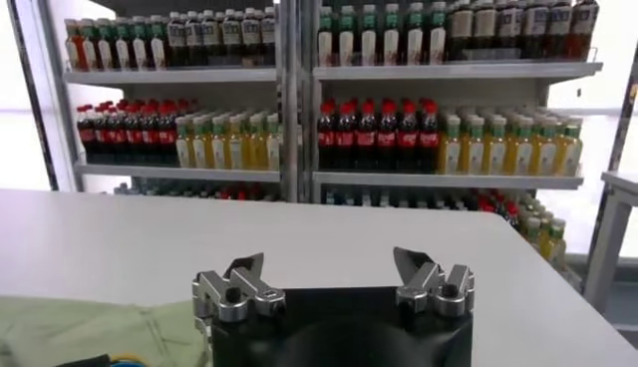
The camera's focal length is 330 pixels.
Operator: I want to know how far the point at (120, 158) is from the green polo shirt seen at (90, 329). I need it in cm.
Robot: 117.9 centimeters or so.
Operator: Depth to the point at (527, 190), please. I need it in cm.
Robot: It's 129.6 centimeters away.
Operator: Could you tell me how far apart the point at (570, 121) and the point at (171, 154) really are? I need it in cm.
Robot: Straight line: 141.1 centimeters.
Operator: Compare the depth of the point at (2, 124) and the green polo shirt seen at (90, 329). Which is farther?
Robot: The point at (2, 124) is farther.
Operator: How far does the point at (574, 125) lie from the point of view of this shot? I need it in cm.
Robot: The depth is 101.6 centimeters.
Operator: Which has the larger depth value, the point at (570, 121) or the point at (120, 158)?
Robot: The point at (120, 158) is further away.
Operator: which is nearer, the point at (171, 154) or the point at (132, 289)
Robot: The point at (132, 289) is closer.
